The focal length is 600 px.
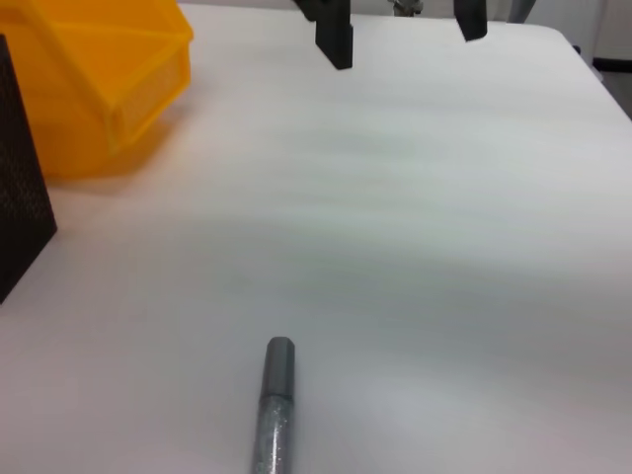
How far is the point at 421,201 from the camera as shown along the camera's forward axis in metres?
0.378

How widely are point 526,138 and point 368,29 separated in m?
0.269

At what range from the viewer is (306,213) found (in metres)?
0.362

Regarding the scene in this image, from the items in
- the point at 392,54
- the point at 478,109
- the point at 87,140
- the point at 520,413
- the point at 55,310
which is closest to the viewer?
the point at 520,413

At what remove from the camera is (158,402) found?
0.810ft

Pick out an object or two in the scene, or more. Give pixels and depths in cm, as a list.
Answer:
- glue (274, 409): 23.0 cm
- pen holder (15, 227): 29.6 cm

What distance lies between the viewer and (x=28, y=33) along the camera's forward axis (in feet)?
1.035

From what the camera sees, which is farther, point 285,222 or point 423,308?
point 285,222

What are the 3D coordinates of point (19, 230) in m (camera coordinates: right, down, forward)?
(-0.144, -0.004, 0.300)

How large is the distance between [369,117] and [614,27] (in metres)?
2.246

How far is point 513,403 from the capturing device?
0.829ft

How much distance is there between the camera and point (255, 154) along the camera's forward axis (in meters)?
0.419

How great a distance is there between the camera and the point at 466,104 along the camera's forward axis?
0.501 meters

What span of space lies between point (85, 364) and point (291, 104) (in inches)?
11.53

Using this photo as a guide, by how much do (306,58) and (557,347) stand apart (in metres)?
0.388

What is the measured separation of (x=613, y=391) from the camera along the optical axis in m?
0.260

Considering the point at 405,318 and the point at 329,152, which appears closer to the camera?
the point at 405,318

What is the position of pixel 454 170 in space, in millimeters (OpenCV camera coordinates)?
(99, -47, 411)
